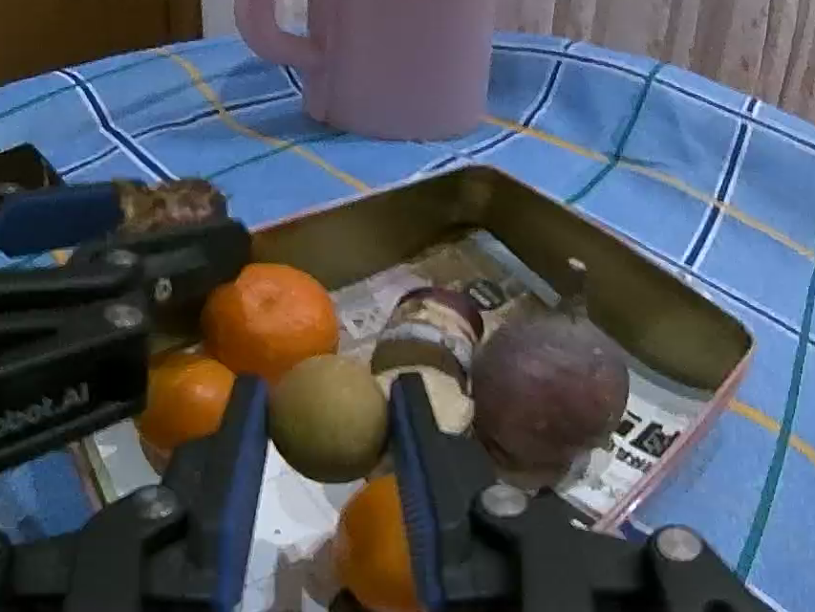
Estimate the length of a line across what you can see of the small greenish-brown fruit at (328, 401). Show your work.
Actual span ≈ 2.5 cm
Opposite edges: (328, 355), (328, 482)
Apparent span = 482 − 355 = 127 px
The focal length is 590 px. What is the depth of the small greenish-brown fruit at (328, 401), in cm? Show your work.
Distance = focal length × actual span ÷ apparent span = 590 × 2.5 ÷ 127 = 11.6 cm
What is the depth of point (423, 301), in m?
0.195
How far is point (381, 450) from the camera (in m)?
0.110
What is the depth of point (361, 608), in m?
0.135
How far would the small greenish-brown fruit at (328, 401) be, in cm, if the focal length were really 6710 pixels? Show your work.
Distance = focal length × actual span ÷ apparent span = 6710 × 2.5 ÷ 127 = 132.1 cm
